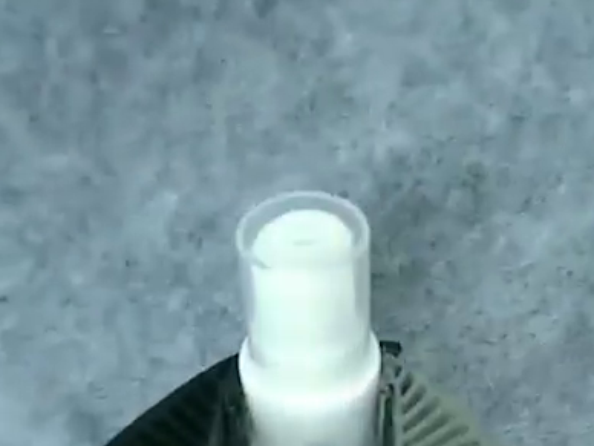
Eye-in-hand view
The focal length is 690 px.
camera range to the spot at pixel (236, 5) ... 0.101 m
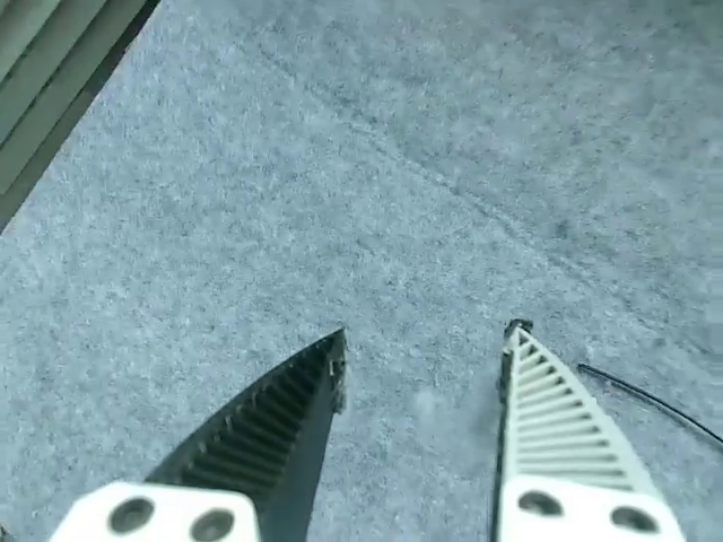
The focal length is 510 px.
camera range to the spot at pixel (125, 104) ... 0.299 m
